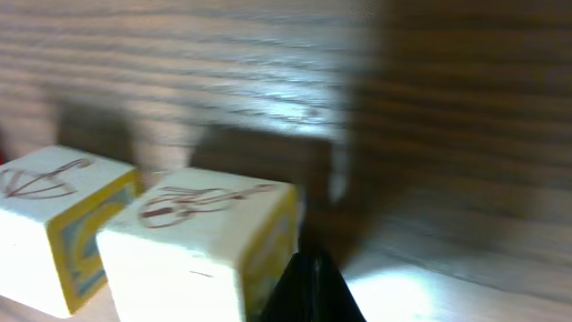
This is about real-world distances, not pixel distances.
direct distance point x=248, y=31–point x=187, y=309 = 5.8 centimetres
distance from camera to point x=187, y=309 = 7.5 centimetres
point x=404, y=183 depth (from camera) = 7.8 centimetres
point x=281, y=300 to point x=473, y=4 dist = 6.4 centimetres
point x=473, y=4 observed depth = 6.0 centimetres
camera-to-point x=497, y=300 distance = 8.2 centimetres
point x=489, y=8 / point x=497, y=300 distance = 6.5 centimetres
